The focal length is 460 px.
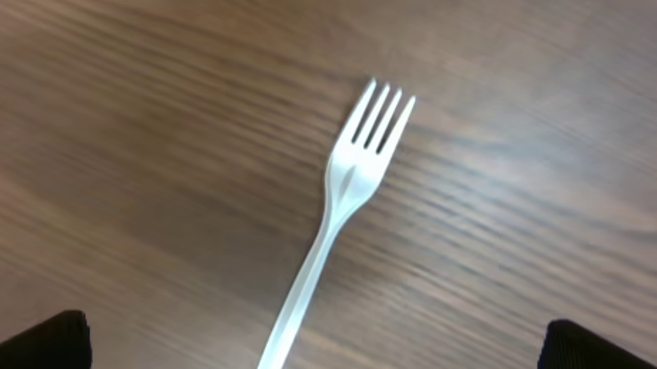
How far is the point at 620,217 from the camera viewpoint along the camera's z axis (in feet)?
0.728

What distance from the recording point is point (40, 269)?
0.754ft

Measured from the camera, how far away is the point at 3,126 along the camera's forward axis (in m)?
0.222

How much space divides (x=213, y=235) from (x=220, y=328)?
0.047 meters

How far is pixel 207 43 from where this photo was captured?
21.6 cm

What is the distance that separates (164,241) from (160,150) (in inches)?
1.77

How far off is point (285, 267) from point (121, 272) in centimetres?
8.2

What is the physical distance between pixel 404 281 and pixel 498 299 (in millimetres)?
46

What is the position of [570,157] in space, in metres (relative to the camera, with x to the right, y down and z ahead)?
(0.114, -0.013, 0.219)

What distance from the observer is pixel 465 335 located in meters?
0.229

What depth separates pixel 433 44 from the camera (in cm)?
21.4

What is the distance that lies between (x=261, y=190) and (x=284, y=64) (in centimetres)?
6.1

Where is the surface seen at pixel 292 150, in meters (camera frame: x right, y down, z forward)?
(-0.017, -0.016, 0.221)

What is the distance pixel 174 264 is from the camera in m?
0.228

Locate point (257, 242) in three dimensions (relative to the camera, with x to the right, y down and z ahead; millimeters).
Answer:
(-35, 28, 226)

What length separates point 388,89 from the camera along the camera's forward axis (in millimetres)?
215

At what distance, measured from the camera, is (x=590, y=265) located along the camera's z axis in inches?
8.84
